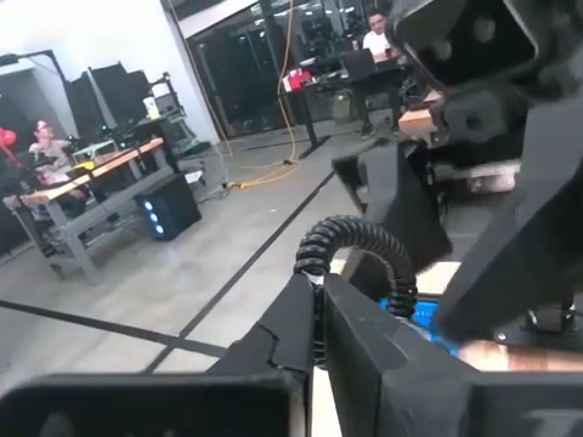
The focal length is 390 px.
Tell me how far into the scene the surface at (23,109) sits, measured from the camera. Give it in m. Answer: around 4.22 meters
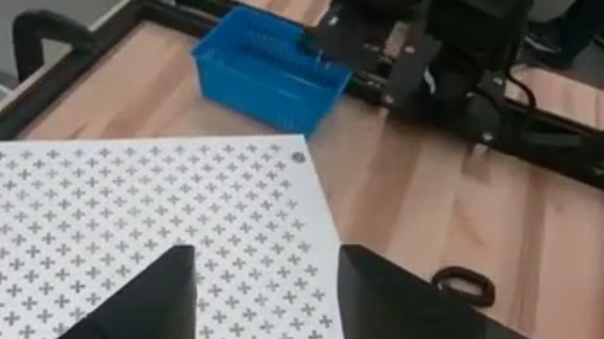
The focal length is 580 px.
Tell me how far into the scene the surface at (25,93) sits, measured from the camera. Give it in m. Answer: around 0.55 meters
